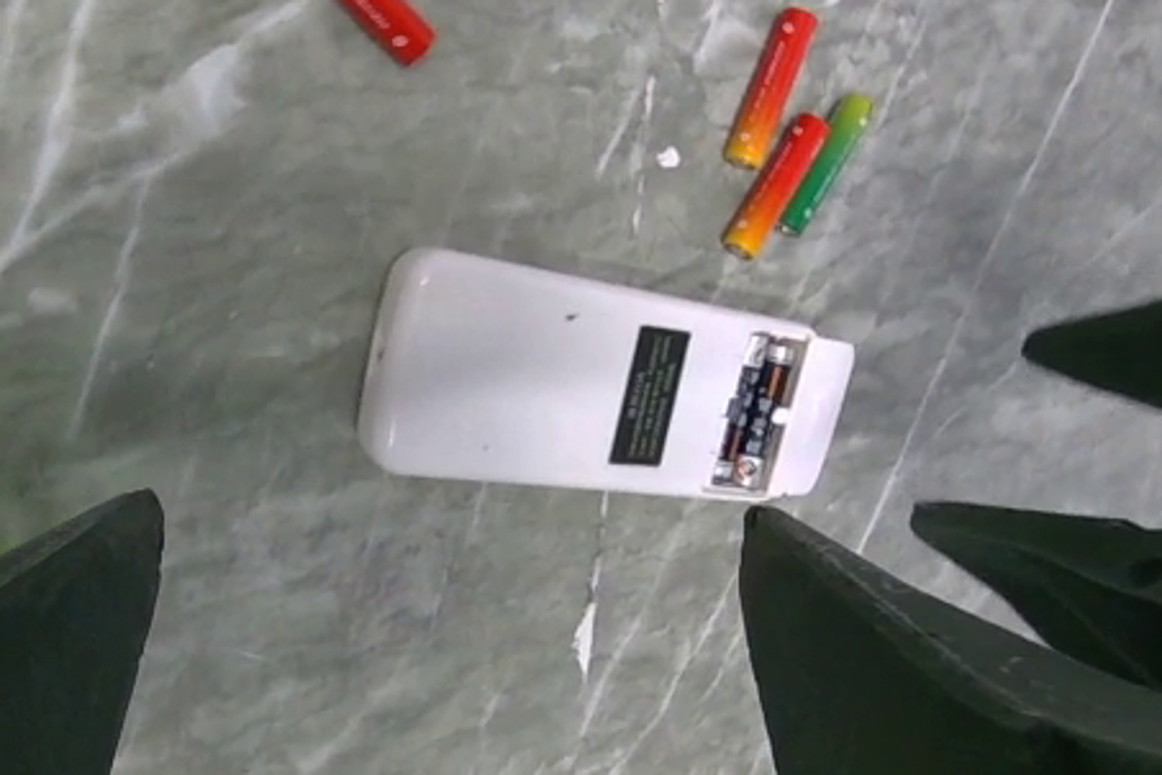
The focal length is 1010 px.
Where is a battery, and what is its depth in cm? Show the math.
Location: (791, 37)
Edges: (739, 166), (801, 8)
Size in the image = sqrt((801 - 739)^2 + (166 - 8)^2) = 170 px
Real size ≈ 4.4 cm
Depth = focal length * real size / size in the image = 1010 * 4.4 / 170 = 26.1 cm
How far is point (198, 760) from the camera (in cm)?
25.0
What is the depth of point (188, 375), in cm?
22.4
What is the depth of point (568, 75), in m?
0.248
